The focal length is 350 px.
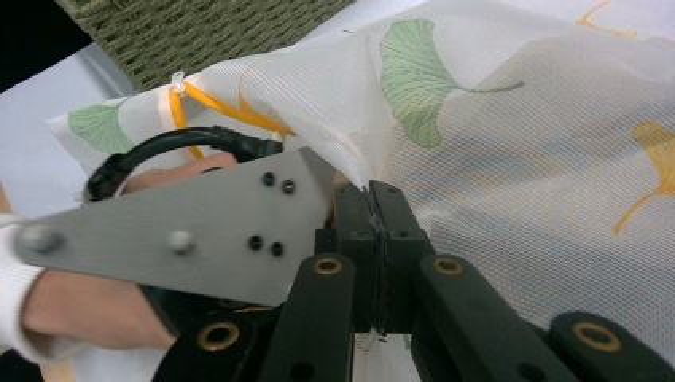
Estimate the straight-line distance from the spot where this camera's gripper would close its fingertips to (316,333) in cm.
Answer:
6.2

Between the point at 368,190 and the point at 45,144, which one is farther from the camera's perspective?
the point at 45,144

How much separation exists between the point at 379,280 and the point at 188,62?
0.981 feet

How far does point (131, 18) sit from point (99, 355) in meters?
0.242

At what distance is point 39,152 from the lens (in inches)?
13.59

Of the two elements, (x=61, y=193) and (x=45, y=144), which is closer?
(x=61, y=193)

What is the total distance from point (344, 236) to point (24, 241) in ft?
0.238

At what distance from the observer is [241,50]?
330 mm

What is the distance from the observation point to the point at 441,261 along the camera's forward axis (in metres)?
0.073

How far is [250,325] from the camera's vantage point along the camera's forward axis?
5.8 cm

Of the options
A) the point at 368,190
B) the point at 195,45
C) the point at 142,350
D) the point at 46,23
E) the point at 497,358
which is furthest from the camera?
the point at 46,23

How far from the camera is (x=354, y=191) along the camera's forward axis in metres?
0.118

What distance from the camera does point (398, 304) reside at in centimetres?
8.0

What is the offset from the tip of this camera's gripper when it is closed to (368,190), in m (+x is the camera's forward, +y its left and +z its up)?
(0.006, -0.002, 0.007)

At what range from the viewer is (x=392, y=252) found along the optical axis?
0.260ft

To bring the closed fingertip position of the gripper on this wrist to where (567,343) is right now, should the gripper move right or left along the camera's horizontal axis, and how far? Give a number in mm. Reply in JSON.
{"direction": "right", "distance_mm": 27}

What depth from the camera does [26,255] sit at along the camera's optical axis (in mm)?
78

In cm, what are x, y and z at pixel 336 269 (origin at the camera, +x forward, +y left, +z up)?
(7.1, 0.0, -1.6)

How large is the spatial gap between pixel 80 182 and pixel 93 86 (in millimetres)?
139

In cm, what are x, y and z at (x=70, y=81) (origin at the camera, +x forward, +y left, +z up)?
(39.6, 30.7, 12.5)

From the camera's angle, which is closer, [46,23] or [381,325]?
[381,325]

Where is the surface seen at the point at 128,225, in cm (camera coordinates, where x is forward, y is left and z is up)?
(9.6, 5.8, -1.0)

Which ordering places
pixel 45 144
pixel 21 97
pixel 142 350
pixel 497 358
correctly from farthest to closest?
pixel 21 97, pixel 45 144, pixel 142 350, pixel 497 358

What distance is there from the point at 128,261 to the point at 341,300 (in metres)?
0.066

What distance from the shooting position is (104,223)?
92mm

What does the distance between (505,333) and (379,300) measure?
32 millimetres

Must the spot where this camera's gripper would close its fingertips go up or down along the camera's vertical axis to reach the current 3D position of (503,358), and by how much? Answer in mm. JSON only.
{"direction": "down", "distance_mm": 17}
